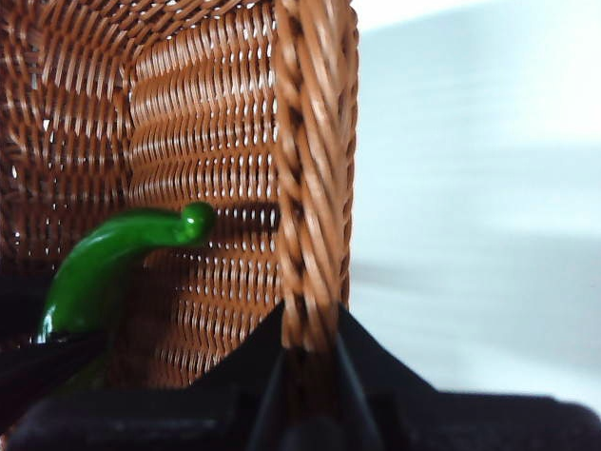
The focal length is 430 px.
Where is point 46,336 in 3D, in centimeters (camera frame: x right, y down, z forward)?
(-10.8, 4.7, 18.5)

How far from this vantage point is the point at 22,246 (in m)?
0.23

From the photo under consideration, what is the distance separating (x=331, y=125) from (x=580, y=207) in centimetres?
19.5

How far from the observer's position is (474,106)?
27.7 cm

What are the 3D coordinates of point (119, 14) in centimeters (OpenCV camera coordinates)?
(-9.4, -11.0, 22.6)

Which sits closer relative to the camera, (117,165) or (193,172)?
(193,172)

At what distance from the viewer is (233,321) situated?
196 mm

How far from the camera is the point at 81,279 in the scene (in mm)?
181

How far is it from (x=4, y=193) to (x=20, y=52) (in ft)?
0.24

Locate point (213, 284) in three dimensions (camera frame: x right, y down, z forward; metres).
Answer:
(-0.042, 0.028, 0.206)

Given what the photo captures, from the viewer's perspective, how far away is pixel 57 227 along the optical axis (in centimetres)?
23.9

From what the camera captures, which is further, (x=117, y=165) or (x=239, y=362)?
(x=117, y=165)

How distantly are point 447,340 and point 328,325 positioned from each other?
0.17 m

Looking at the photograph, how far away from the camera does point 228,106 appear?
20.0 centimetres

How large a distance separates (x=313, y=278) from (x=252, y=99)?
0.12 m

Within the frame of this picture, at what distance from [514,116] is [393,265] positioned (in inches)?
4.67

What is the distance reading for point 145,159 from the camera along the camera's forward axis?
0.24 meters

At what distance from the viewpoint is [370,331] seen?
27.6 centimetres

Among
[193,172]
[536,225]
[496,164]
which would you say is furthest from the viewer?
[496,164]

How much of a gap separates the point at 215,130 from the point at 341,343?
0.14m

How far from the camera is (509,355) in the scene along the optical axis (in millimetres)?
232

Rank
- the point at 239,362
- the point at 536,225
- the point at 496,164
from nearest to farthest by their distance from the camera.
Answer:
1. the point at 239,362
2. the point at 536,225
3. the point at 496,164

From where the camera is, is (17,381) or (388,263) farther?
(388,263)
